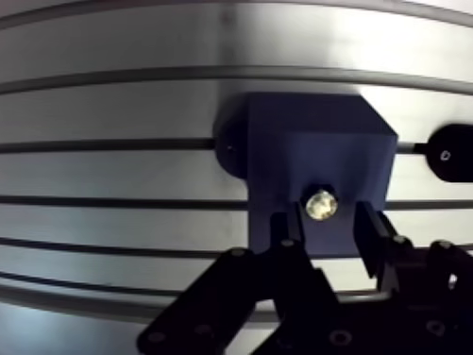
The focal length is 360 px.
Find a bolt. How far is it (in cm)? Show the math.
Pixel: (320, 206)
Endpoints: (310, 217), (332, 195)
Span in the image = sqrt((332 - 310)^2 + (217 - 195)^2) = 31 px
Physical span ≈ 1.6 cm
Distance = focal length * physical span / span in the image = 360 * 1.6 / 31 = 18.6 cm
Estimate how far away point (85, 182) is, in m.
0.258
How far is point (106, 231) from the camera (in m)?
0.281
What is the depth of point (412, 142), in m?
0.247
